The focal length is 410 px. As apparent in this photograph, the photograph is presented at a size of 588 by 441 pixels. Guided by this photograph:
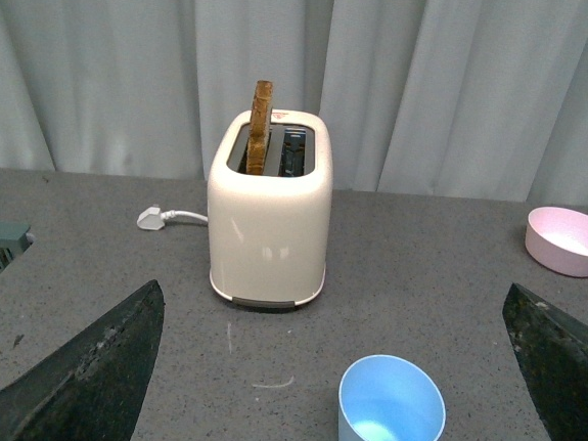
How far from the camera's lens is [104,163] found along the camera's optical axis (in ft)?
2.35

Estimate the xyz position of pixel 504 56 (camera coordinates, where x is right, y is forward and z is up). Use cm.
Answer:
(30.1, 57.9, 23.4)

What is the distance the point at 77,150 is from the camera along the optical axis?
705 mm

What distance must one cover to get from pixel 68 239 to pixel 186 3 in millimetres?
368

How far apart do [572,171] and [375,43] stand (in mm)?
404

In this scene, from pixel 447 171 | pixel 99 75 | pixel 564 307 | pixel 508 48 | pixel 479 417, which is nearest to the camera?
pixel 479 417

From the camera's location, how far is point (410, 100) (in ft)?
1.99

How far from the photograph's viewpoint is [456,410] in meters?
0.38

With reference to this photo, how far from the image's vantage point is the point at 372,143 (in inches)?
26.35

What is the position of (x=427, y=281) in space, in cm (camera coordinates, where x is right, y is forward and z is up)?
(17.3, 52.5, -7.9)

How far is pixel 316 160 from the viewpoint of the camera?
427 millimetres

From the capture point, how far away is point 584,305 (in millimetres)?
503

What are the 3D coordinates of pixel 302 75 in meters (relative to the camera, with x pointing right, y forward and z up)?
(0.012, 0.608, 0.216)

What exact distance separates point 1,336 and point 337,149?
1.672 feet

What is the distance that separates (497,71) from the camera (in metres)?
0.59

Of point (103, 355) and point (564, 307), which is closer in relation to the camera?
point (103, 355)

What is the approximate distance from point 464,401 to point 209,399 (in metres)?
0.24

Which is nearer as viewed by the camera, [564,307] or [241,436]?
[241,436]

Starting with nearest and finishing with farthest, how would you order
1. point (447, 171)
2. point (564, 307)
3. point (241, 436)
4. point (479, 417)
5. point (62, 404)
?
point (62, 404), point (241, 436), point (479, 417), point (564, 307), point (447, 171)

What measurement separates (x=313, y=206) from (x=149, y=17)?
0.39 metres

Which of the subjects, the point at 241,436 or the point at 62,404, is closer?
the point at 62,404

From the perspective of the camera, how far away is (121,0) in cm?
55.4

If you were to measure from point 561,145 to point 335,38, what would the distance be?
42.0 centimetres
